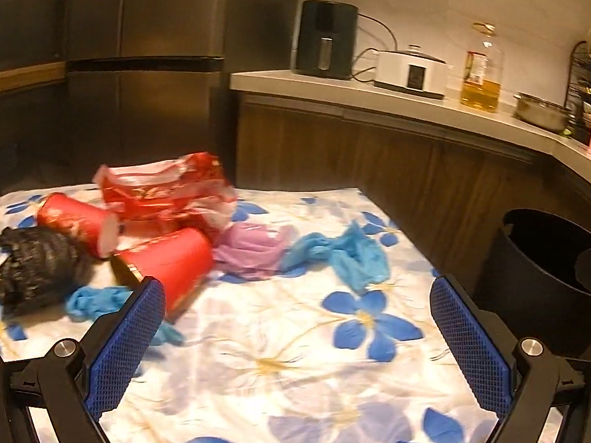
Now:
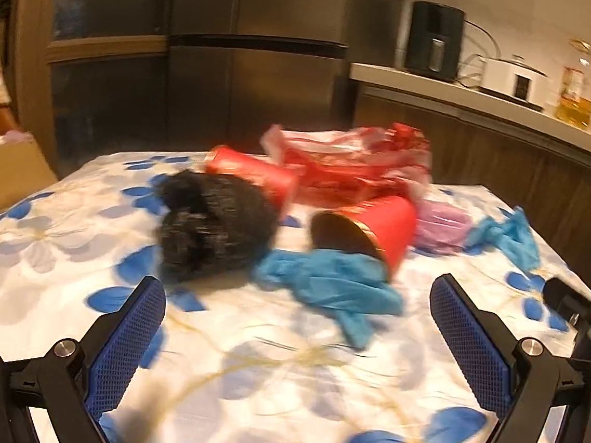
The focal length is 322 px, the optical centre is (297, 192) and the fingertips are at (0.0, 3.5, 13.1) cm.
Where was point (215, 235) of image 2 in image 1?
[24, 280]
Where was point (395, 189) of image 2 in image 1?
[193, 220]
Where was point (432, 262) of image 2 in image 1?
[235, 289]
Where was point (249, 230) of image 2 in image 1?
[50, 274]
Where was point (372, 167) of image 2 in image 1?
[177, 200]
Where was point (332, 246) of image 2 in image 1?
[124, 282]
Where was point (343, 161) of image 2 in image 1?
[165, 192]
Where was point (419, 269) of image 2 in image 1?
[217, 297]
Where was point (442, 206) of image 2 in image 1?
[250, 231]
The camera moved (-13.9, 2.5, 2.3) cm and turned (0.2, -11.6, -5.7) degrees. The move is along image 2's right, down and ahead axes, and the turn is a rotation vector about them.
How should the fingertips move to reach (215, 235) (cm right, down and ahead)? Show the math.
In image 1: (24, 280)
Lens distortion: too large to triangulate
Depth: about 20.8 cm
Right of the camera = (x - centre x) * depth / focal length = (215 - 297) * 20.8 / 322 = -5.3 cm
Down from the camera = (y - centre y) * depth / focal length = (235 - 192) * 20.8 / 322 = 2.8 cm
From the fingertips = (right, down, depth) - fingertips = (-5.3, 2.8, 20.8) - (0.0, 3.5, 13.1) = (-5.3, -0.7, 7.7) cm
Between the fingers? no
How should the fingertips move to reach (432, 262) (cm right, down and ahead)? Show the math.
In image 1: (235, 289)
Lens distortion: too large to triangulate
Depth: about 28.9 cm
Right of the camera: about 13.2 cm
Down from the camera: about 6.8 cm
From the fingertips = (right, down, depth) - fingertips = (13.2, 6.8, 28.9) - (0.0, 3.5, 13.1) = (13.2, 3.3, 15.8) cm
Between the fingers? no
